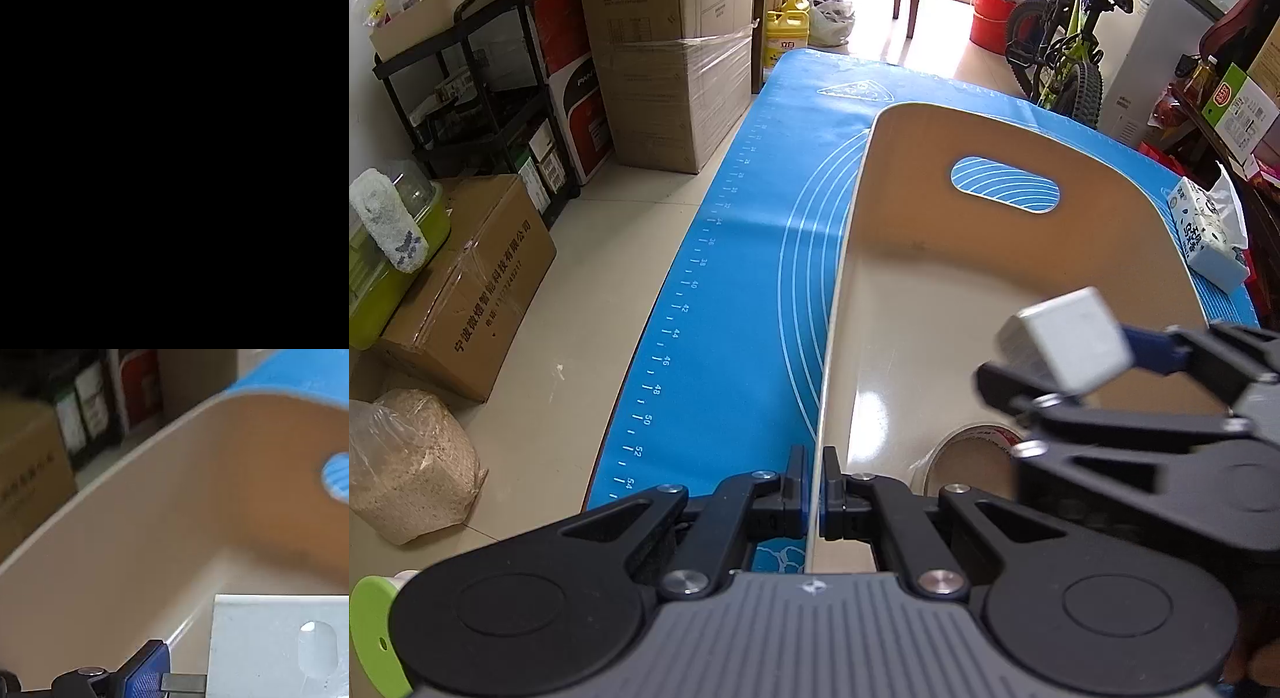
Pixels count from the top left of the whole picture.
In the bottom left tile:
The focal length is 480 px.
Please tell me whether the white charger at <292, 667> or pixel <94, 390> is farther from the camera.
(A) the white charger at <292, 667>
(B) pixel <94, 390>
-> B
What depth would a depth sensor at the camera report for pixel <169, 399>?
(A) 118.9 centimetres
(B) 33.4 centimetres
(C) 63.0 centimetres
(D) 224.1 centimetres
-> A
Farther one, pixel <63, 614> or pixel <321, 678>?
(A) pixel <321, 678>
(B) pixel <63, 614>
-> B
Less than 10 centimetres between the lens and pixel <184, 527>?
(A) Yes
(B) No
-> B
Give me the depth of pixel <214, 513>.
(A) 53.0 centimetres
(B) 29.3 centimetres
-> B
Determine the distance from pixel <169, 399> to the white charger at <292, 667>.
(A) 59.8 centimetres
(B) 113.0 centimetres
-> B
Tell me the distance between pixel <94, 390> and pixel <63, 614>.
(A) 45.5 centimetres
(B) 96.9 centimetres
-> B
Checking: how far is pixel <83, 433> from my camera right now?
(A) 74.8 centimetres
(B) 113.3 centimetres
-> B
